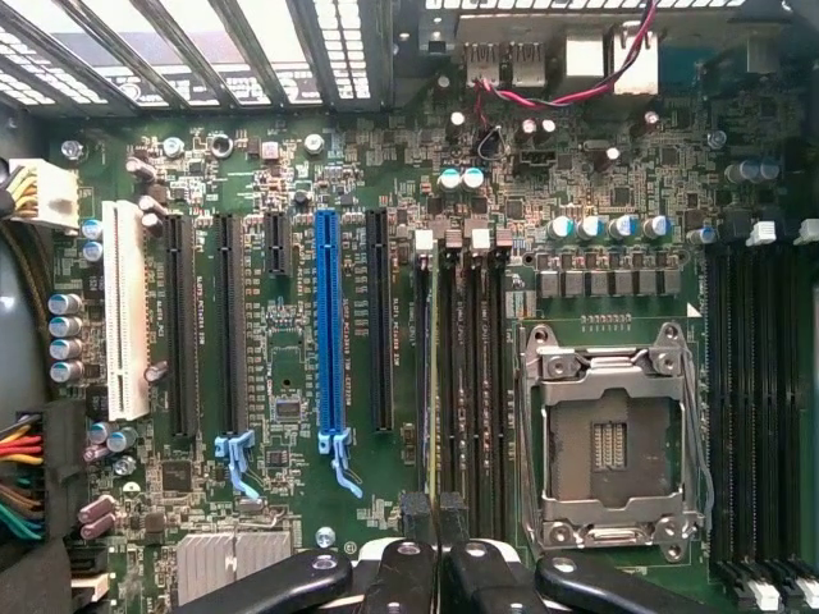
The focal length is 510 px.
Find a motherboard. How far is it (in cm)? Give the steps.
Position in the image: (462, 293)
Edge pixels: (60, 346), (800, 343)
Apparent size = sqrt((800 - 60)**2 + (346 - 343)**2) = 740 px
True size ~ 30.9 cm
Distance from the camera = focal length * true size / apparent size = 510 * 30.9 / 740 = 21.3 cm
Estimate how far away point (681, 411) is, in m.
0.21
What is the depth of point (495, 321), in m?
0.21
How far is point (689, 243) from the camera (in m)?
0.21
